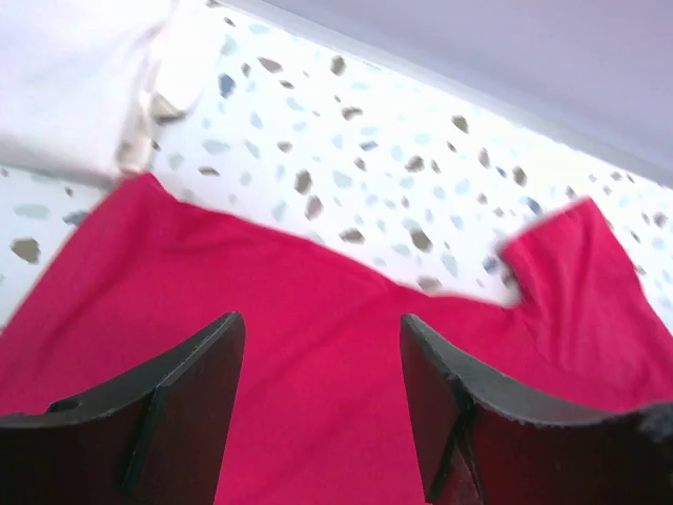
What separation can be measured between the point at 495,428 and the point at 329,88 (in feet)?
1.15

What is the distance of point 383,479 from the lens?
30.6 centimetres

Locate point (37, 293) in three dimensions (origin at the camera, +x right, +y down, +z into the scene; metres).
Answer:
(-0.201, 0.024, 0.267)

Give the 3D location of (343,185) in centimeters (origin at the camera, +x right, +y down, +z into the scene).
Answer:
(0.0, -5.9, 34.8)

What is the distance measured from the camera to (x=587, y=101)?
1.259ft

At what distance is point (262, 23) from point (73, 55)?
0.15 m

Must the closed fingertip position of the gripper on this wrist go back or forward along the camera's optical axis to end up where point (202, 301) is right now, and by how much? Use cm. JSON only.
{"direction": "forward", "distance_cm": 15.0}

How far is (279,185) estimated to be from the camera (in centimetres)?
33.4

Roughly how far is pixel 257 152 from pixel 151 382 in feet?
0.90

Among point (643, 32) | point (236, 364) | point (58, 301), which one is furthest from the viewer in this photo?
point (643, 32)

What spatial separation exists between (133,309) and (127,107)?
0.456 feet

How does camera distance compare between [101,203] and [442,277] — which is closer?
[101,203]

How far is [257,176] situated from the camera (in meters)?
0.33

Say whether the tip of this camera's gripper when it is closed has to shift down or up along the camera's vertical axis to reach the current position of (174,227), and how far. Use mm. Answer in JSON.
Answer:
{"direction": "up", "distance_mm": 45}

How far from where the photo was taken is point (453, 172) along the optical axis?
380 mm

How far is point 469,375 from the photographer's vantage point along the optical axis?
0.09 meters

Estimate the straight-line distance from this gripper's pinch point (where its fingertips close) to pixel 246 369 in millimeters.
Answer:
171

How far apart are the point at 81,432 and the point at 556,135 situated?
1.554 ft

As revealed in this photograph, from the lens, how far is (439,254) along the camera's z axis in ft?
1.18

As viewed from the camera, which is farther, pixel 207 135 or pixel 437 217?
pixel 437 217

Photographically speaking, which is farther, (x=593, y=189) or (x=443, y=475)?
(x=593, y=189)

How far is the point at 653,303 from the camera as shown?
0.41 m

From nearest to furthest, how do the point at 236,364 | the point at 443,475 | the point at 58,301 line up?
1. the point at 443,475
2. the point at 236,364
3. the point at 58,301

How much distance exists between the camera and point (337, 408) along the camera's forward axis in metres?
0.31

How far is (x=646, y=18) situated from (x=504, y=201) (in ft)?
0.55

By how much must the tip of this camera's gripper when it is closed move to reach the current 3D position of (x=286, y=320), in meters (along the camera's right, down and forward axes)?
(-0.035, 0.024, 0.162)

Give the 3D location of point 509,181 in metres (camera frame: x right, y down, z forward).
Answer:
(0.161, -0.072, 0.395)
